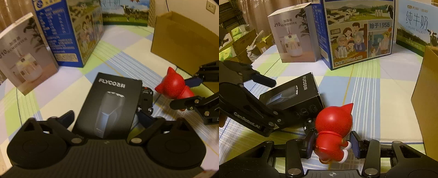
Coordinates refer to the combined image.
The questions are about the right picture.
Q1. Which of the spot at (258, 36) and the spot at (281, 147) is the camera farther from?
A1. The spot at (258, 36)

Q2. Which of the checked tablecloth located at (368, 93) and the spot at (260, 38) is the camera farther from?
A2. The spot at (260, 38)

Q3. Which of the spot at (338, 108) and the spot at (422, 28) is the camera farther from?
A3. The spot at (422, 28)

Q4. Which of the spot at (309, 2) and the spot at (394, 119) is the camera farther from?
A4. The spot at (309, 2)

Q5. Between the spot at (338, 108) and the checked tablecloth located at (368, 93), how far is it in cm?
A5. 16.3 cm

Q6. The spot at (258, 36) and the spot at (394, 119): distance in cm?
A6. 117.8 cm

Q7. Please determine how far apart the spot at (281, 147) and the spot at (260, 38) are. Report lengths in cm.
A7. 117.8 cm

